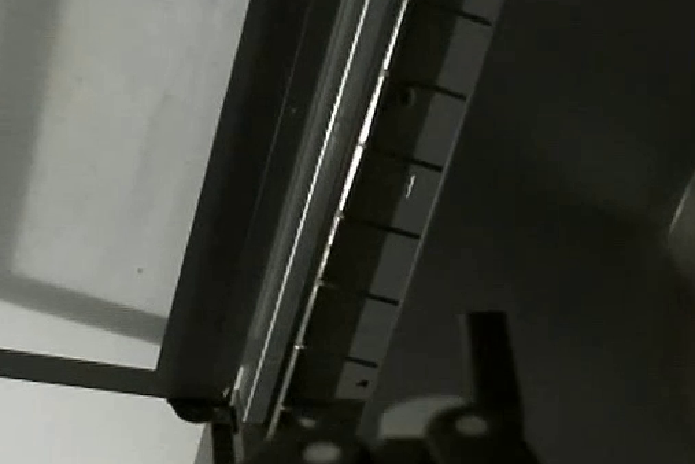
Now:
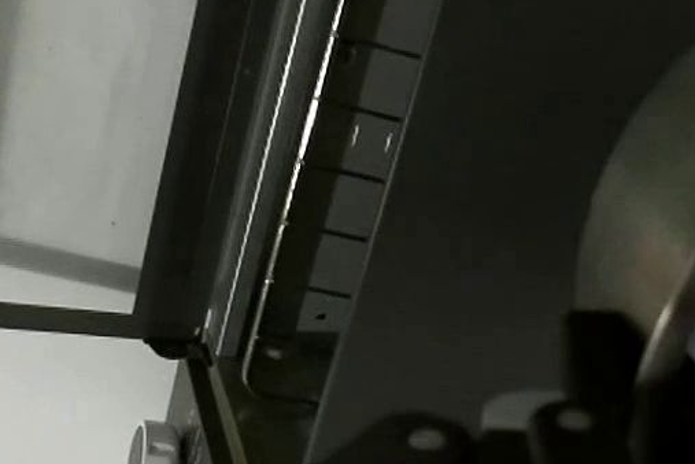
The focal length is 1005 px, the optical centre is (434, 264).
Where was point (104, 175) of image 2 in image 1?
[137, 216]
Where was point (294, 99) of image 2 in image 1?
[339, 143]
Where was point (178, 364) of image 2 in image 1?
[203, 429]
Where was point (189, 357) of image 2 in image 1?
[215, 422]
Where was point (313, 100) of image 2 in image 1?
[358, 146]
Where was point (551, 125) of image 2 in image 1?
[626, 192]
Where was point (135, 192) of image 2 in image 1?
[169, 237]
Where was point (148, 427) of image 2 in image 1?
out of view
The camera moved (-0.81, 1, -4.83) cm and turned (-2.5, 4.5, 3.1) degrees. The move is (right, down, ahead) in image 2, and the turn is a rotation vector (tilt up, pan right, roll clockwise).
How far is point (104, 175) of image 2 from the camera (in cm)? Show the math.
In image 1: (137, 216)
Lens distortion: small
Without the rotation = (137, 216) rotated by (2.5, -4.5, -3.1) degrees = (45, 189)
Disparity in x = 45 − 104 = -59 px
Pixels from centre = 45 − 434 = -389 px
Depth = (focal length × move right − pixels from centre × move ahead) / disparity = (1005 × (-0.81) − (-389) × (-4.83)) / (-59) = (-814.05 − 1878.87) / (-59) = -2692.92 / (-59) = 45.6 cm
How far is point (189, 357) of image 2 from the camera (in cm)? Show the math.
In image 1: (215, 422)
Lens distortion: small
Without the rotation = (215, 422) rotated by (2.5, -4.5, -3.1) degrees = (140, 394)
Disparity in x = 140 − 189 = -49 px
Pixels from centre = 140 − 434 = -294 px
Depth = (focal length × move right − pixels from centre × move ahead) / disparity = (1005 × (-0.81) − (-294) × (-4.83)) / (-49) = (-814.05 − 1420.02) / (-49) = -2234.07 / (-49) = 45.6 cm
